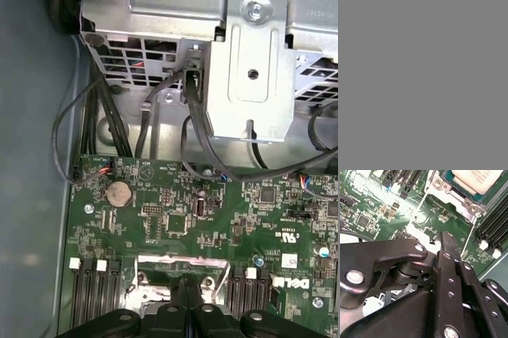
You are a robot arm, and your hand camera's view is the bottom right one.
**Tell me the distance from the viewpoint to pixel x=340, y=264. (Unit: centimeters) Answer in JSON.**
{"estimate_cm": 7.3}

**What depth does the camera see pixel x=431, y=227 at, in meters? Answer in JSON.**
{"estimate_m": 0.225}

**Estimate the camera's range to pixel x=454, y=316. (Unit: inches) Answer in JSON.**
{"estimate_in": 2.7}

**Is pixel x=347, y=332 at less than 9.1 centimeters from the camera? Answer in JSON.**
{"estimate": true}

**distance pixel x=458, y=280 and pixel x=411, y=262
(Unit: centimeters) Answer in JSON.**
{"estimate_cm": 2.9}

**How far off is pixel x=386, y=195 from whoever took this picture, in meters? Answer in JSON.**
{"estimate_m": 0.209}

